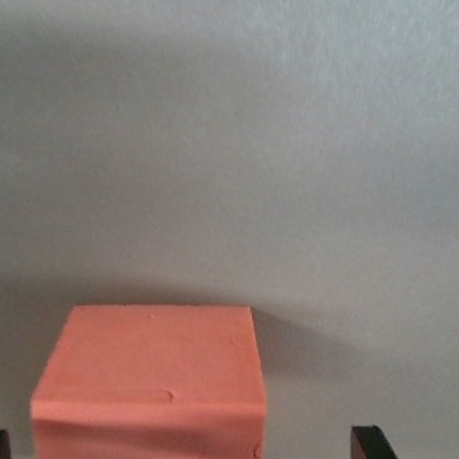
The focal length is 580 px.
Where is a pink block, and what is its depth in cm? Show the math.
Pixel: (149, 401)
Opposite edges: (35, 440), (261, 440)
Span in the image = 261 - 35 = 226 px
True span ≈ 5.8 cm
Distance from the camera = focal length × true span / span in the image = 580 × 5.8 / 226 = 14.9 cm
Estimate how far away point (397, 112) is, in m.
0.18
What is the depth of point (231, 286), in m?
0.20
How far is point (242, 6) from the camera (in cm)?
17.1
